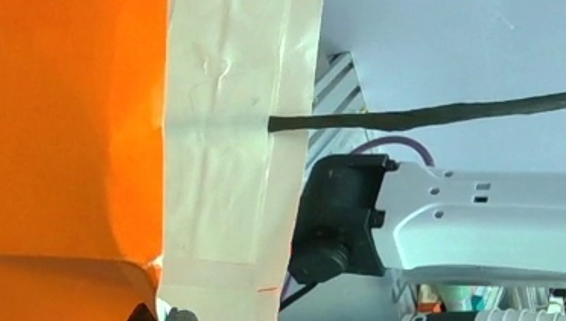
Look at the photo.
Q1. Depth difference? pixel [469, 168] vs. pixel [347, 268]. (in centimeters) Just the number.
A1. 31.4

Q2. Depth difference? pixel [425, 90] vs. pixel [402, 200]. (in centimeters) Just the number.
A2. 32.7

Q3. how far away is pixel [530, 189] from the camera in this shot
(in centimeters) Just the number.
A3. 43.6

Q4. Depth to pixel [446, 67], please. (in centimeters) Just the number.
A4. 76.4

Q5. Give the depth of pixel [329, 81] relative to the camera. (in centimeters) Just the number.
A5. 75.6

